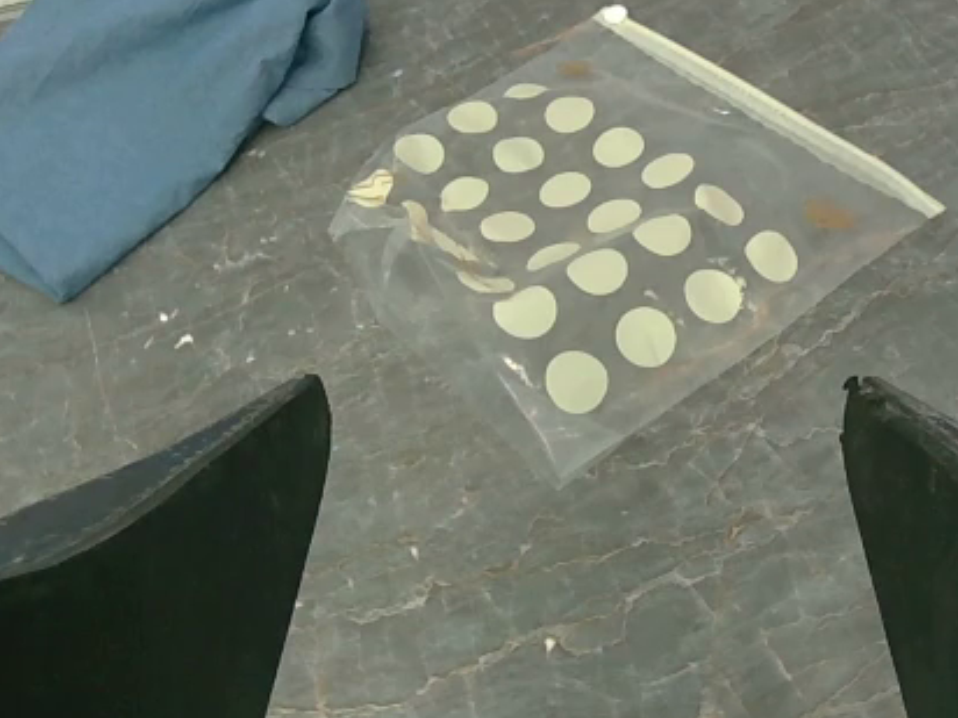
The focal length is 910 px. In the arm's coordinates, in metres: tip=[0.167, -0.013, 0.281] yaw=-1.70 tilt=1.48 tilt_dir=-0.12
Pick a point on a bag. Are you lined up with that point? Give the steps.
Bag: pixel (582, 424)
Spot straight below the gripper: (693, 692)
Offset right in the image: about -0.046 m
Offset up in the image: about 0.125 m
Image right, in the arm's axes = (cos(yaw), sin(yaw)) = (cos(-1.70), sin(-1.70)) = (-0.129, -0.992)
Image up, in the arm's axes = (-sin(yaw), cos(yaw)) = (0.992, -0.129)
Move = offset right * image right + offset up * image up = -0.046 * (-0.129, -0.992) + 0.125 * (0.992, -0.129) = (0.130, 0.030) m
Goal = tip + move = (0.167, -0.013) + (0.130, 0.030) = (0.297, 0.017) m
Distance to move = sqrt(0.130^2 + 0.030^2) = 0.133 m
Lined up (within 0.02 m)? 0.133 >= 0.02, so no
